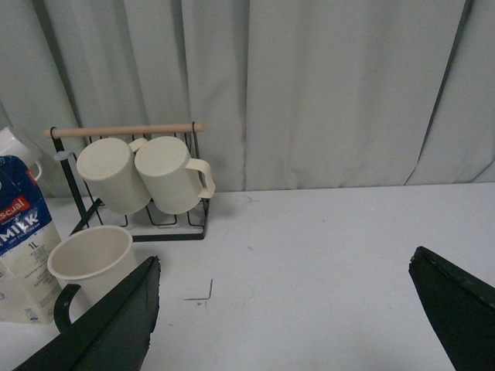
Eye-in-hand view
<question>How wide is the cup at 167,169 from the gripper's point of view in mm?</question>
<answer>81 millimetres</answer>
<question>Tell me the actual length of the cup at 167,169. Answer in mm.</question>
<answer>116 millimetres</answer>
